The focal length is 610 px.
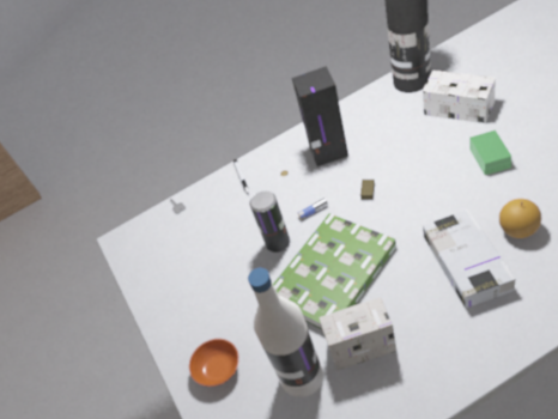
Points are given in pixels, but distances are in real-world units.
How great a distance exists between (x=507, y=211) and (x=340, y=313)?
35.9 cm

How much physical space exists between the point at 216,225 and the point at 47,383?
1363 mm

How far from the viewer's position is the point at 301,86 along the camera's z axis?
1236 mm

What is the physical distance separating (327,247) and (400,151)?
305 millimetres

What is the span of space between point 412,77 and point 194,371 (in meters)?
0.822

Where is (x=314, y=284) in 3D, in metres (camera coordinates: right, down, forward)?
(0.066, 0.139, 1.121)

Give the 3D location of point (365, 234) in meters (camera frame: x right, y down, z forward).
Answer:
(0.167, 0.048, 1.172)

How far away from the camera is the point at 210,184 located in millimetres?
1400

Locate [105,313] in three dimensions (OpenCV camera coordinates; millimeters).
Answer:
(-700, 419, 2425)

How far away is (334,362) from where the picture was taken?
998mm

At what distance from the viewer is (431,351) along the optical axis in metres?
1.007

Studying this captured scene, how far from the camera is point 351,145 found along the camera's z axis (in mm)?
1379

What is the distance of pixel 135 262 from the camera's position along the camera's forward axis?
1293mm

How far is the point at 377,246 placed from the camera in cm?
114.6

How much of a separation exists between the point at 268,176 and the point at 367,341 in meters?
0.518

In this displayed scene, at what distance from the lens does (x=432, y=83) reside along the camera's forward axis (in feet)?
4.423

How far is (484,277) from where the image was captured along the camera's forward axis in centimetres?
103.6

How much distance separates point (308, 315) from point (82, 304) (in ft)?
5.461
